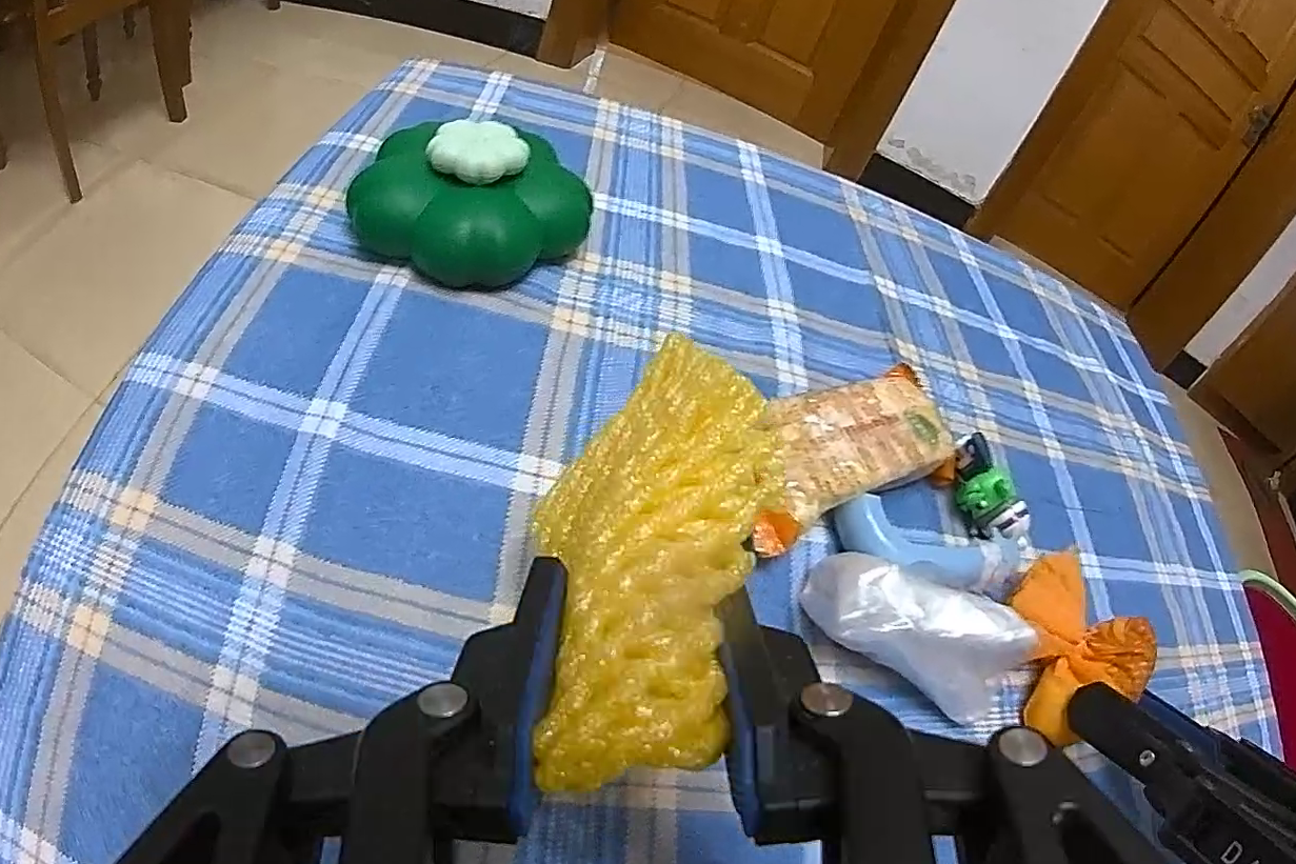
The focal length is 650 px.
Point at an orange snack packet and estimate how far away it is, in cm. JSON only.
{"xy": [853, 440], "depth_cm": 20.1}
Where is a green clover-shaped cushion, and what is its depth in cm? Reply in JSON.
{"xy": [409, 212], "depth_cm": 20.7}
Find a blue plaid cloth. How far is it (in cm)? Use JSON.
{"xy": [297, 502], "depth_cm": 15.5}
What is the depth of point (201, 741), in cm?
10.9
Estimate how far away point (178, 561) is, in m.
0.132
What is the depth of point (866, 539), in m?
0.187
